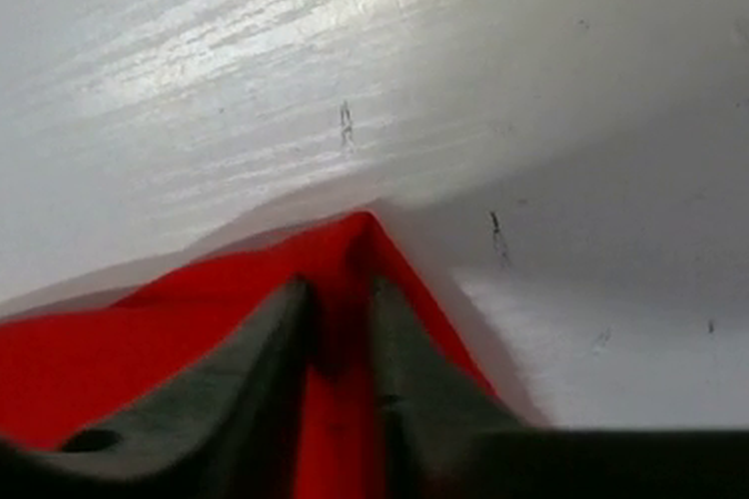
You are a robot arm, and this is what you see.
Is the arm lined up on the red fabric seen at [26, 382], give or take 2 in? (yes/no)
No
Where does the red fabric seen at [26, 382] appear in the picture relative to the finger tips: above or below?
Below
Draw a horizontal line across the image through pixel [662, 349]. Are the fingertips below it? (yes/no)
No
